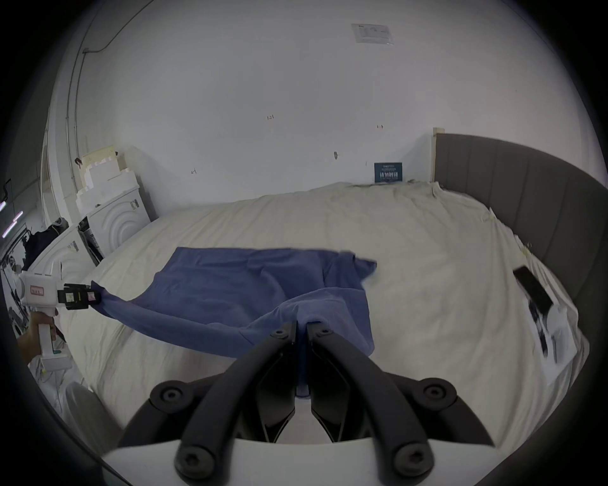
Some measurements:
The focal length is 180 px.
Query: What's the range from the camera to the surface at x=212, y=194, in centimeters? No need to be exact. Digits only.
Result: 116
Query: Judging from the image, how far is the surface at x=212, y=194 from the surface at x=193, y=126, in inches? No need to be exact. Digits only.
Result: 20
